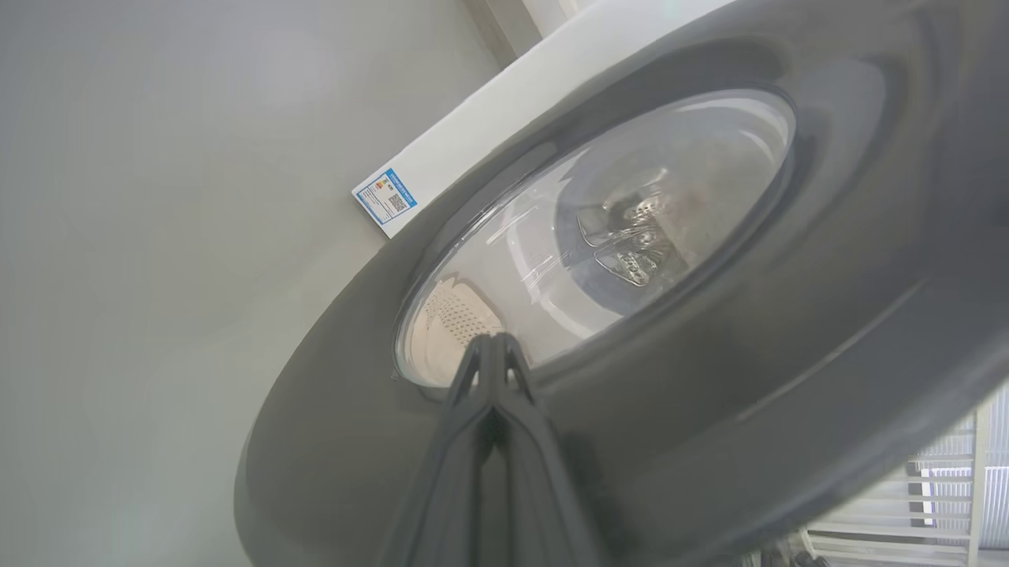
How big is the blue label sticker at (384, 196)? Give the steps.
True span ~ 6.6 cm
Opposite edges: (373, 181), (398, 215)
Span in the image = sqrt((398 - 373)**2 + (215 - 181)**2) = 42 px
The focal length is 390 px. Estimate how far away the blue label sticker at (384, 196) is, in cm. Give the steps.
Distance = focal length * true span / span in the image = 390 * 6.6 / 42 = 61.3 cm
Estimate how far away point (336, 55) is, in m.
0.771
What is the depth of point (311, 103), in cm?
70.5
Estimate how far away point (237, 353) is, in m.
0.501
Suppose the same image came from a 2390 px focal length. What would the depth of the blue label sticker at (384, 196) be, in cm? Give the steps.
Distance = focal length * true span / span in the image = 2390 * 6.6 / 42 = 375.6 cm
